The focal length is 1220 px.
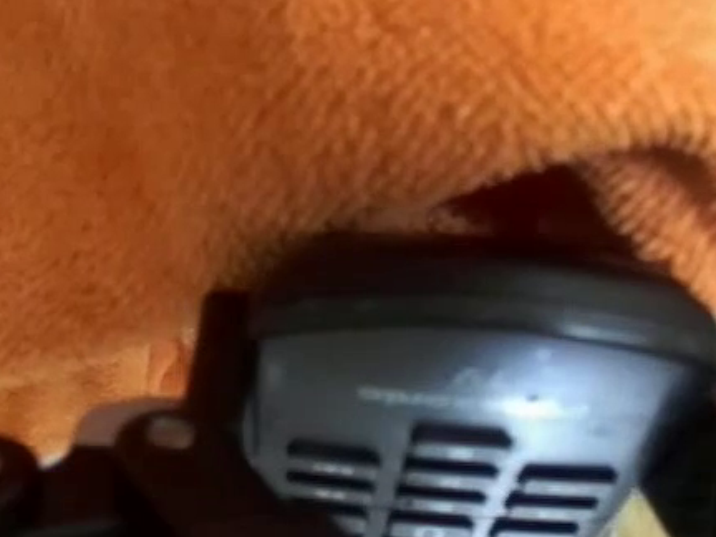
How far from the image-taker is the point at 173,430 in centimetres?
12.3

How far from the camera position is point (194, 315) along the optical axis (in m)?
0.162

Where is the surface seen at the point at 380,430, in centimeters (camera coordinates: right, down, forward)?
(0.2, 1.8, 14.1)

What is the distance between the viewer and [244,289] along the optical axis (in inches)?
5.96

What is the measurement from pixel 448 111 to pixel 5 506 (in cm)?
5.9

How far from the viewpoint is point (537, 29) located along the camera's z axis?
125mm

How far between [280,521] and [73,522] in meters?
0.024

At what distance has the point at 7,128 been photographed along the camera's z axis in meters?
0.159

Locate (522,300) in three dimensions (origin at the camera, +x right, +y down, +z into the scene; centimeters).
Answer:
(1.7, 0.3, 13.1)

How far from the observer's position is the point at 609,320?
0.435 ft

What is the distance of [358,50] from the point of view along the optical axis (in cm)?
12.6

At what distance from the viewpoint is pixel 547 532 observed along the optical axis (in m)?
0.157

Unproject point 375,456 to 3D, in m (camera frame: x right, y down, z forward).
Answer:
(0.002, 0.022, 0.145)

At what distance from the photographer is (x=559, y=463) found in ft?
0.479
